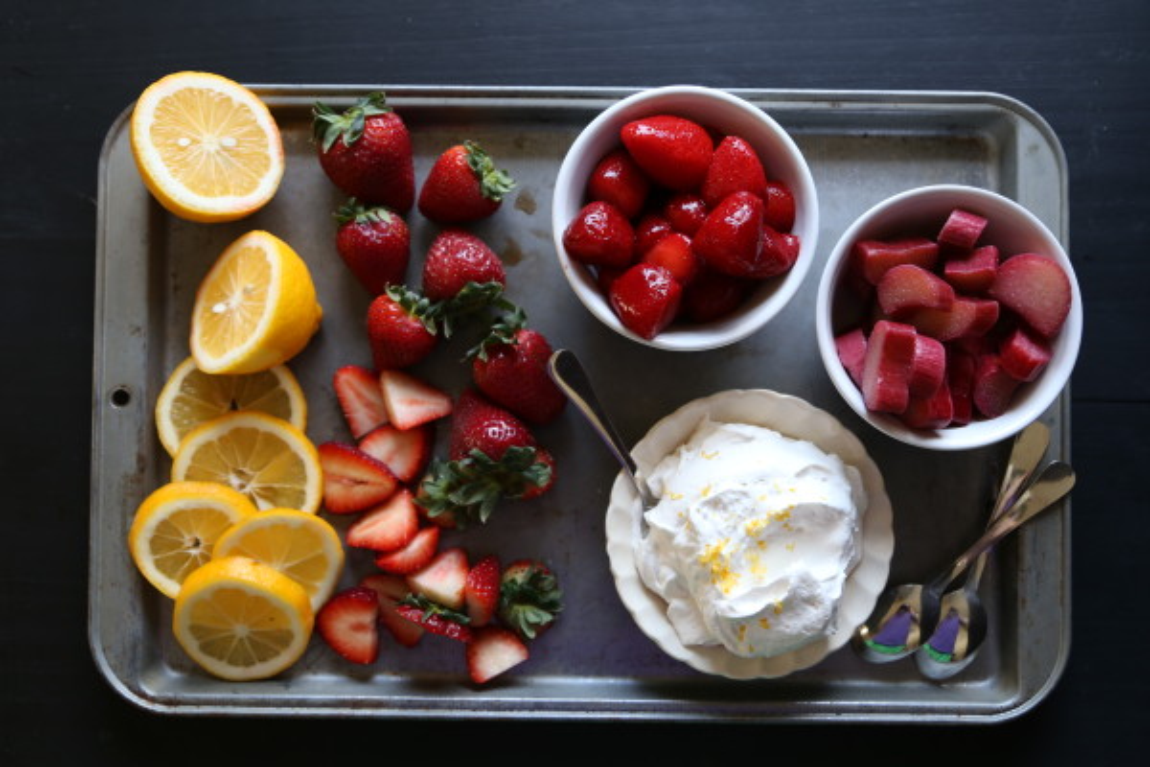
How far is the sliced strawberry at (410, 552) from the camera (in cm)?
74.5
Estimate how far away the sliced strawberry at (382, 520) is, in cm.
74.7
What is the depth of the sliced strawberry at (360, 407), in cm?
75.1
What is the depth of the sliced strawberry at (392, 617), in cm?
74.9
